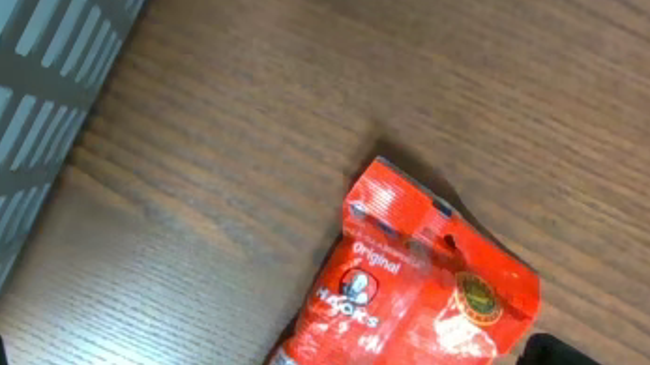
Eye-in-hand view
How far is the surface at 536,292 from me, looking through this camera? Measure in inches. 13.0 in, roughly.
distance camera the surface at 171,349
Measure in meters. Roughly 0.320 m from the viewpoint.
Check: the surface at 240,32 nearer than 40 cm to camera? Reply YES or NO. YES
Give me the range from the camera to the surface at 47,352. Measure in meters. Roughly 0.313 m from the viewpoint.
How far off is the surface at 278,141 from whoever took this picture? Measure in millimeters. I'd say 325 mm.
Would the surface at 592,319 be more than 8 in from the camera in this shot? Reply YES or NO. YES
